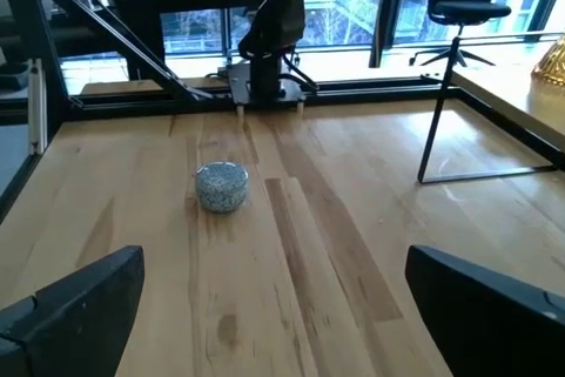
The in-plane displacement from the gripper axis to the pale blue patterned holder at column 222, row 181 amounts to 4.0 cm to the left and 8.2 cm down.
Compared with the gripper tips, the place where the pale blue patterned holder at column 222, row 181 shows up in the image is higher.
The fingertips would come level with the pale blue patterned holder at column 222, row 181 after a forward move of 31.7 cm.
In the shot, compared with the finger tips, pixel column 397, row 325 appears lower.
